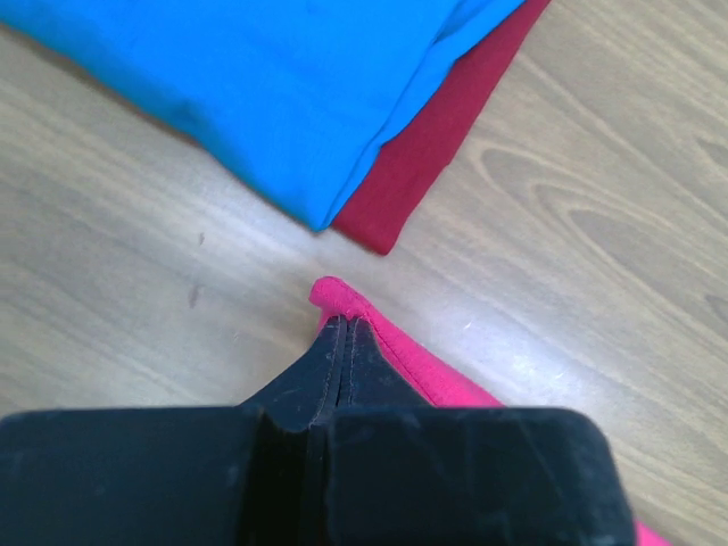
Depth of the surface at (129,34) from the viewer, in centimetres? The surface at (129,34) sits about 16.4 cm away.
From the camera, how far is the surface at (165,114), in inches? 7.0 in from the camera.
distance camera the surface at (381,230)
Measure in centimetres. It's roughly 20.3 cm from the lens.
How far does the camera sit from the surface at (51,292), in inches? Roughly 7.6 in.
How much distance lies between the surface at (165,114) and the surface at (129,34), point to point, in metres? I'd say 0.029 m.
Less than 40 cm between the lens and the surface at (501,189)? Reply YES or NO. YES
